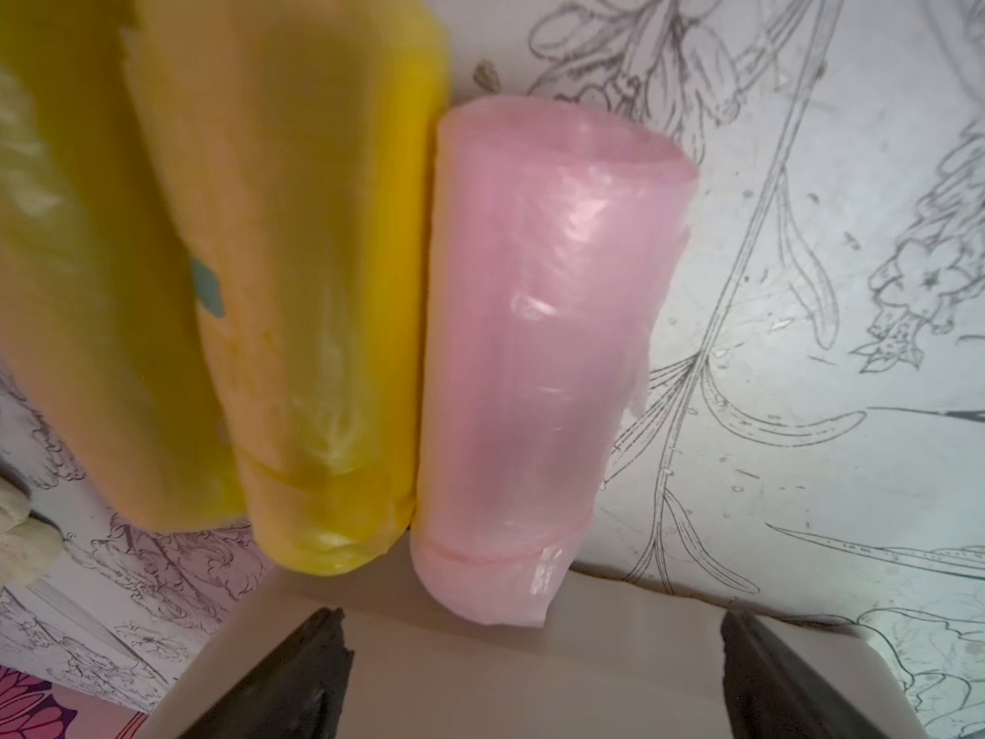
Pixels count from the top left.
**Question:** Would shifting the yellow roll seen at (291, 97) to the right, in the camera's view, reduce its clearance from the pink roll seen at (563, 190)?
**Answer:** Yes.

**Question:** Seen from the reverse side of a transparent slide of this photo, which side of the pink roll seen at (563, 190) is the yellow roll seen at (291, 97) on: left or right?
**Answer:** Right.

